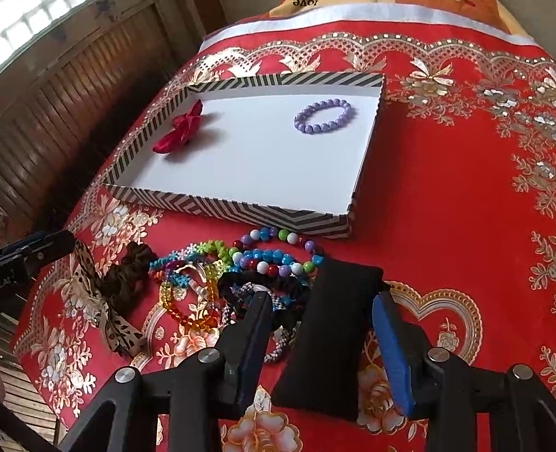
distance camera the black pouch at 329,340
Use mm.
It's about 169 mm away.

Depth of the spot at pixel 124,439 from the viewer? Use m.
The camera is 0.046 m from the spot at pixel 124,439.

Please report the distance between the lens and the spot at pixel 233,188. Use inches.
Somewhere near 12.1 in.

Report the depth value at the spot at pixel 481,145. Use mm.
It's about 251 mm away.

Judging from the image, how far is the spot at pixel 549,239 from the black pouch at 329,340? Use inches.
Roughly 8.5 in in a straight line.

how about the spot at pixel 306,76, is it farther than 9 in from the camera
Yes.

